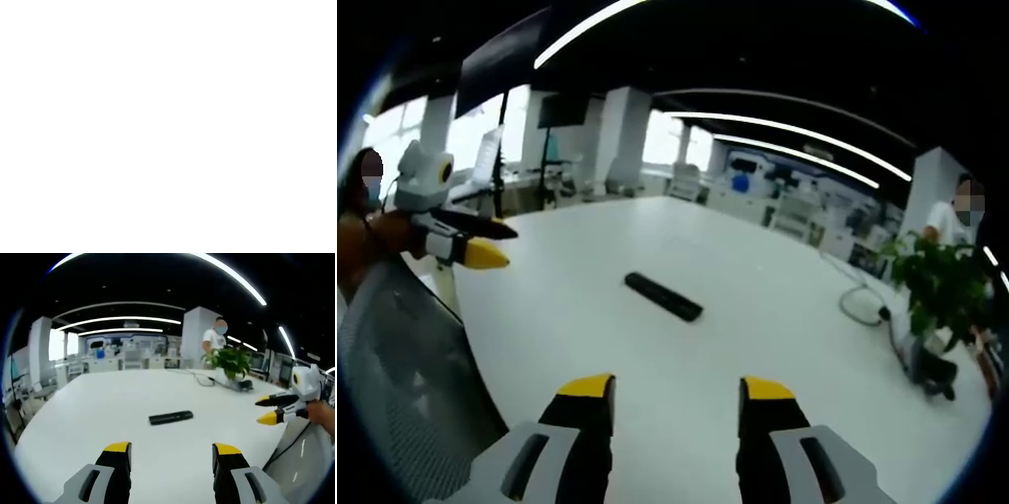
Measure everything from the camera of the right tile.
**which is nearer, point (611,292) or the table @ (778,357)
A. point (611,292)
B. the table @ (778,357)**
B

**what is distance between point (609,311) and the table @ (778,357)
A. 104 cm
B. 26 cm
C. 66 cm
D. 42 cm**
B

**What's the distance to point (609,311) from the camera position?
A. 3 cm
B. 15 cm
C. 32 cm
D. 7 cm**
C

